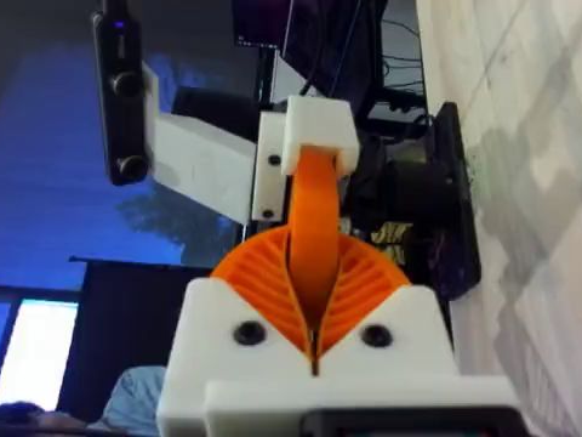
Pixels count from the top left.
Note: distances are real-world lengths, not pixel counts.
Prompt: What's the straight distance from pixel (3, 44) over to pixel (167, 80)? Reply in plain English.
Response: From pixel (3, 44) to pixel (167, 80) it is 934 mm.

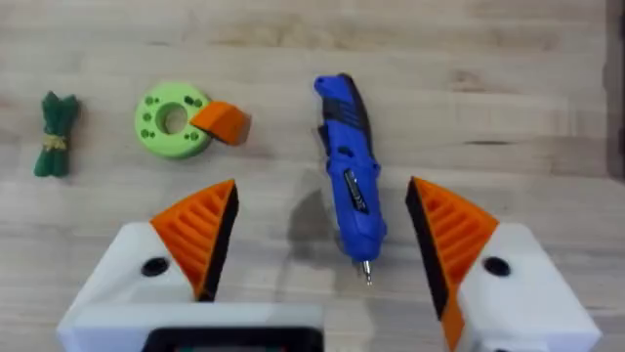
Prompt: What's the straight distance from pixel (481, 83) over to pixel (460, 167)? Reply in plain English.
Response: From pixel (481, 83) to pixel (460, 167) it is 101 mm.

